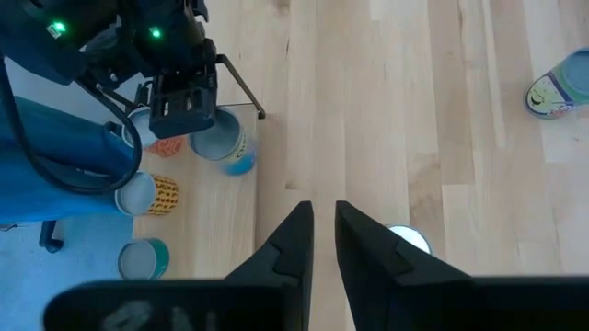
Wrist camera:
Query: Please report the distance between the lens and the point at [140, 245].
Result: 16.8 in
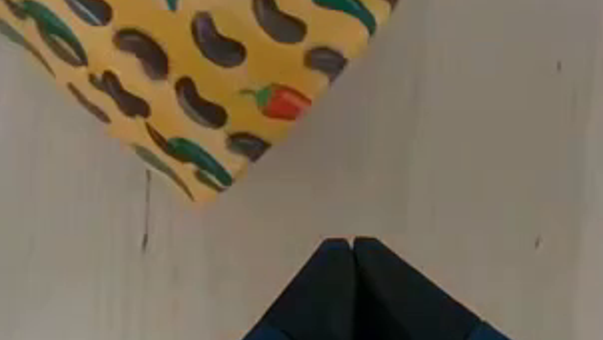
Query: Please report the distance between the lens and the point at [168, 285].
Result: 6.3 in
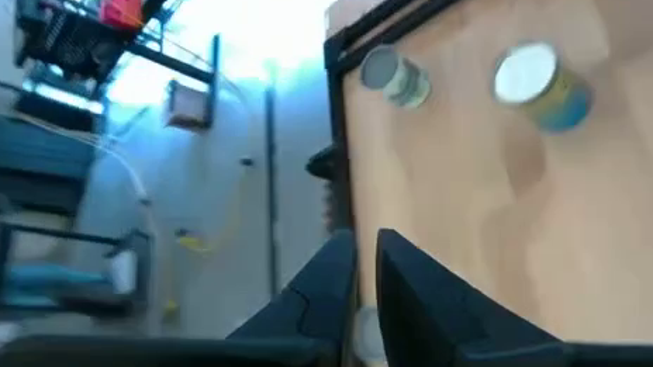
Query: Please report the distance between the lens and the point at [2, 321].
Result: 116.5 in
